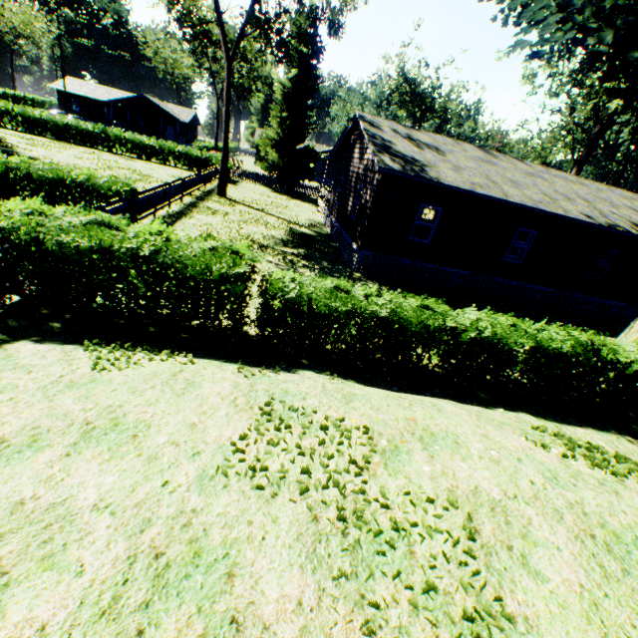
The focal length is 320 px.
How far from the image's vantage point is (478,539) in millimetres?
2934

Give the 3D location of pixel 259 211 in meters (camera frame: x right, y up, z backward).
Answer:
(-4.19, 7.56, -22.52)

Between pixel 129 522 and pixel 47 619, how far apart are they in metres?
0.66

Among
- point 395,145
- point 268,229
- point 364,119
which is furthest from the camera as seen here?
point 268,229

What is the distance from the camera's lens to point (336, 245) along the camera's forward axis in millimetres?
18578

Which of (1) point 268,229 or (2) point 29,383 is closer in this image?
(2) point 29,383

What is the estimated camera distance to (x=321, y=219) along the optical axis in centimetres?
2536

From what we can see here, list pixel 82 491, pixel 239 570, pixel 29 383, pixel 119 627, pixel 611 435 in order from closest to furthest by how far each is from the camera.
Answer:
pixel 119 627
pixel 239 570
pixel 82 491
pixel 29 383
pixel 611 435

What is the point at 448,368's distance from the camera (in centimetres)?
792

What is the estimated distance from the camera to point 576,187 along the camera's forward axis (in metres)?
17.1

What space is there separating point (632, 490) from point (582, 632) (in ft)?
7.63

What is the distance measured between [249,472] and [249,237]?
13979mm

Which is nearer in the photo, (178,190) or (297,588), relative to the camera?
(297,588)

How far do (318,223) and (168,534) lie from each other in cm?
2271

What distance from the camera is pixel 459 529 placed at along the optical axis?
2.99 metres

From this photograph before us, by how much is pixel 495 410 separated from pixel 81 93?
74.0 metres

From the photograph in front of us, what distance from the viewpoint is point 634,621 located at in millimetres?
2492

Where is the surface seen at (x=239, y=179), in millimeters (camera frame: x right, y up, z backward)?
(-9006, 15803, -36250)

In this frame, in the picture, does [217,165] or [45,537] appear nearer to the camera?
[45,537]

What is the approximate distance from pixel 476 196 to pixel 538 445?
1212cm

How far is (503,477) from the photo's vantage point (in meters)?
3.74

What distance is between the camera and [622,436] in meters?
7.64

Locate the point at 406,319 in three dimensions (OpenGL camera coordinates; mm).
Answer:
(1932, -11, -7066)
